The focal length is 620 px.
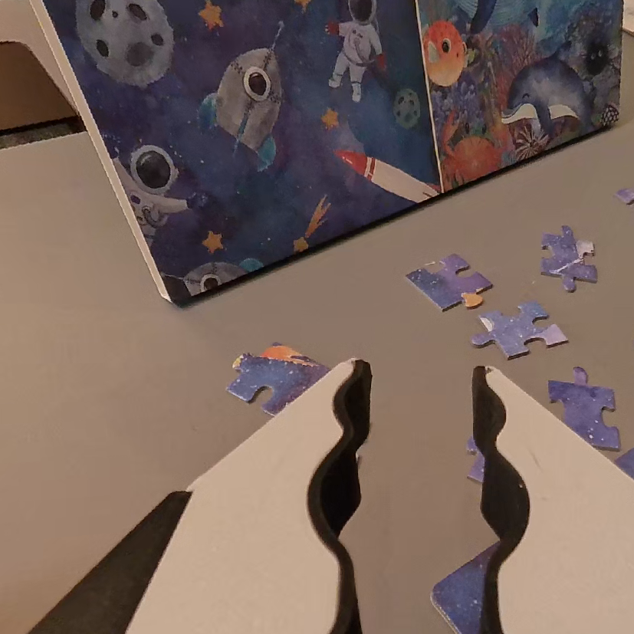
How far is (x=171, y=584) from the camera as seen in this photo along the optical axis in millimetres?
79

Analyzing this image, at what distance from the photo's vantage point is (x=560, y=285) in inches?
11.23

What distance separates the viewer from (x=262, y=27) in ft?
0.880

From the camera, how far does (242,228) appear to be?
0.281 metres

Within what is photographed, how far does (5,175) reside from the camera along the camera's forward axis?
1.146 feet

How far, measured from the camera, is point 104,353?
0.260 meters
